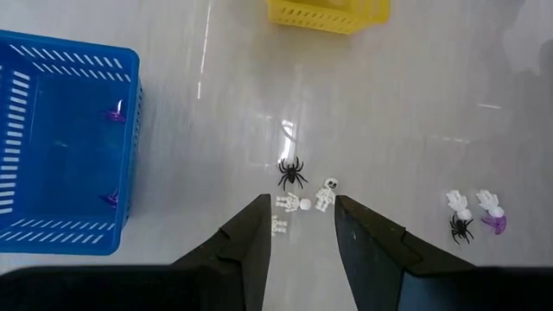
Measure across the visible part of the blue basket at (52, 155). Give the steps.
Real size ≈ 15.3 cm
Edges: (66, 253), (71, 41)
Apparent size = √((71 - 66)² + (253 - 41)²) = 212 px
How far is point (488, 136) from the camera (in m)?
0.326
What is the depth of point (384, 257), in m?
0.067
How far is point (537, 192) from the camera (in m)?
0.336
